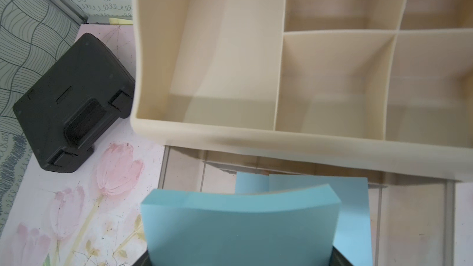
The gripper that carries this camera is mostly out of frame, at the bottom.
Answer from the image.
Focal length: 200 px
* **the open drawer at (410,231) horizontal offset from tool tip:** 0.254 metres right
* **estimated depth of the open drawer at (410,231):** 0.293 metres
